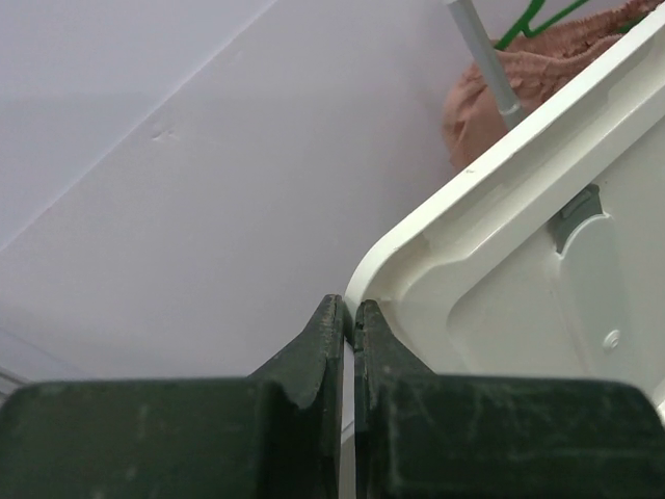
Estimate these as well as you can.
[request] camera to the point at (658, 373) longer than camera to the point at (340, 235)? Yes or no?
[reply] No
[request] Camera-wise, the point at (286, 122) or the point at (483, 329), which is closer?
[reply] The point at (483, 329)
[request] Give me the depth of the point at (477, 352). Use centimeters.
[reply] Approx. 17.4 cm
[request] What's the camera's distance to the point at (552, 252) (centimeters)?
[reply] Approx. 17.7 cm
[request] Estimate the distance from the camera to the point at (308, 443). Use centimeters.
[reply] Approx. 4.9 cm
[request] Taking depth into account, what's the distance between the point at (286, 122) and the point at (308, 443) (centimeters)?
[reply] Approx. 55.1 cm
